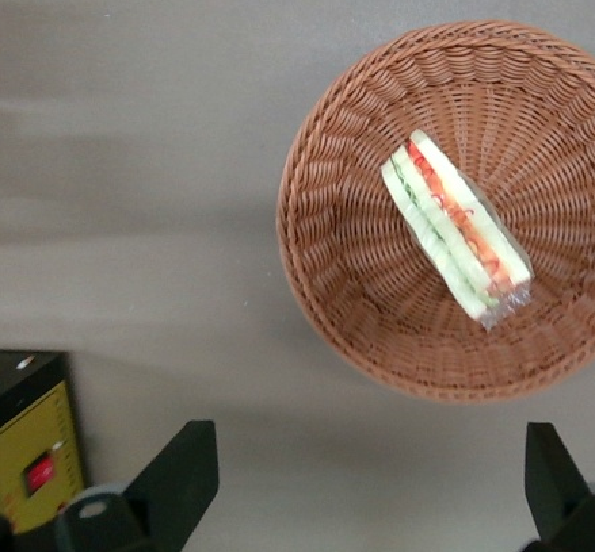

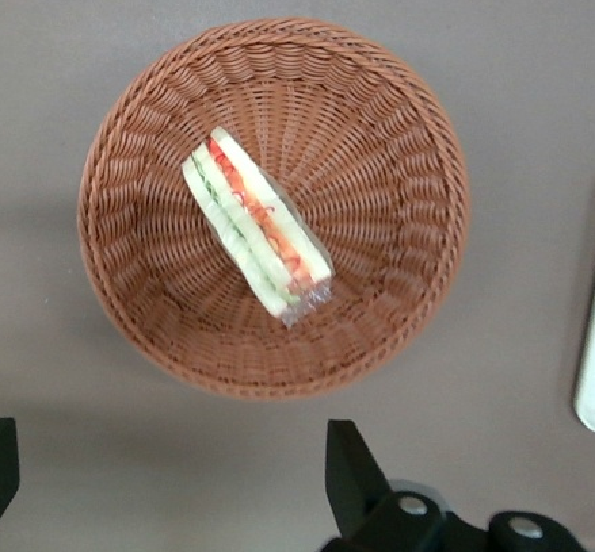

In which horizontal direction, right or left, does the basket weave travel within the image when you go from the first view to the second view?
Left.
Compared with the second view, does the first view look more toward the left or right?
Left.
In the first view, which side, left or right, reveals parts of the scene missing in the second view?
Left.
